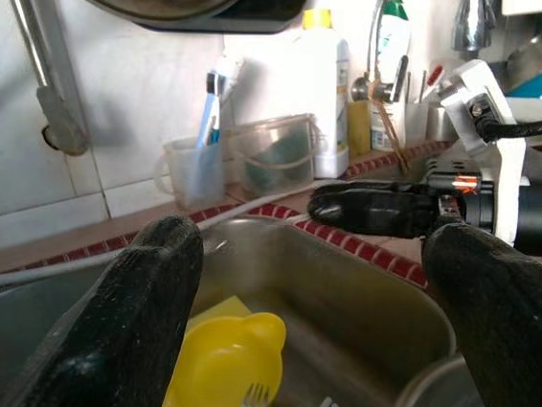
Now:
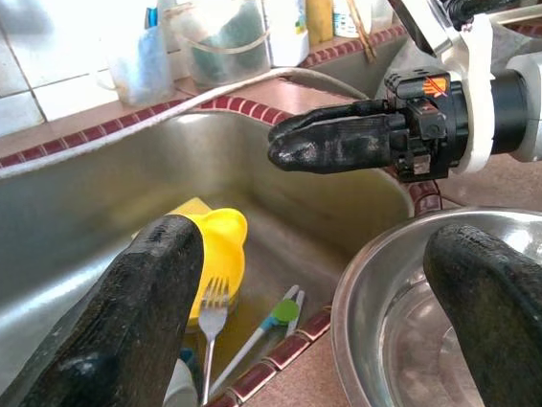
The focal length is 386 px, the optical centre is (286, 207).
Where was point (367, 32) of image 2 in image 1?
[402, 147]
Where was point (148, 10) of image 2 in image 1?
[212, 130]
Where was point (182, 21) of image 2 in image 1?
[239, 140]
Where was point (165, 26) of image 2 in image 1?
[223, 143]
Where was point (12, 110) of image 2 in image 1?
[84, 208]
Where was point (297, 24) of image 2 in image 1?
[339, 143]
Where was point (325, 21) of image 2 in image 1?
[363, 137]
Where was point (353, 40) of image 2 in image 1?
[389, 154]
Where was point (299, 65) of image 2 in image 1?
[339, 177]
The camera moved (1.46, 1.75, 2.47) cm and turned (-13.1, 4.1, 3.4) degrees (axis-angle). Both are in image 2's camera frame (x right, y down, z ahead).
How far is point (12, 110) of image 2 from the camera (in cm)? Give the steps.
Match in image 1: (84, 208)
Lens distortion: small
Without the rotation = (84, 208) rotated by (13.1, -4.1, -3.4) degrees = (40, 130)
Shift in x = 40 - 12 = 28 px
Pixels from centre = 40 - 286 = -246 px
Depth = (focal length * move right - pixels from centre * move ahead) / shift = (386 * 1.46 - (-246) * 2.47) / 28 = (563.56 - (-607.62)) / 28 = 1171.18 / 28 = 41.8 cm
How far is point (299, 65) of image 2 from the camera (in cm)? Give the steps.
Match in image 1: (339, 177)
Lens distortion: small
Without the rotation = (339, 177) rotated by (13.1, -4.1, -3.4) degrees = (308, 83)
Shift in y = 83 - 65 = 18 px
Pixels from centre = 83 - 207 = -124 px
Depth = (focal length * move down - pixels from centre * move ahead) / shift = (386 * 1.75 - (-124) * 2.47) / 18 = (675.5 - (-306.28)) / 18 = 981.78 / 18 = 54.5 cm
